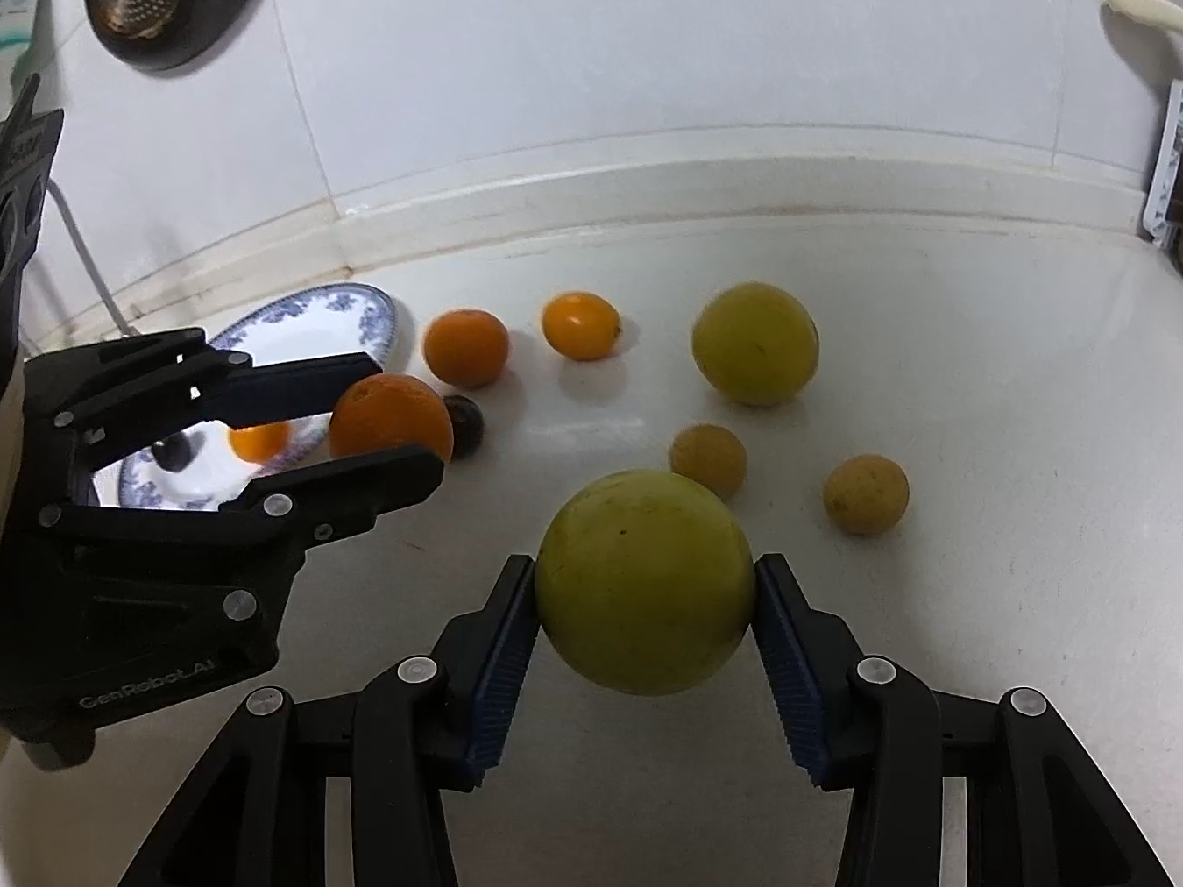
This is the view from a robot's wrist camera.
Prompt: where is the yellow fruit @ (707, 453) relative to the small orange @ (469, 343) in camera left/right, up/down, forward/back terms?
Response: 3.8 in to the right / 1.7 in down / 1.9 in back

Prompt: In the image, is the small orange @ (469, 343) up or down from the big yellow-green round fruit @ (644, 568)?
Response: up

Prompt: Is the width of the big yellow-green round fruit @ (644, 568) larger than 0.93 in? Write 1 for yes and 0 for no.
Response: 1

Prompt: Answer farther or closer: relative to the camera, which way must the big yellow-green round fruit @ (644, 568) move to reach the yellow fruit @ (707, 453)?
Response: farther

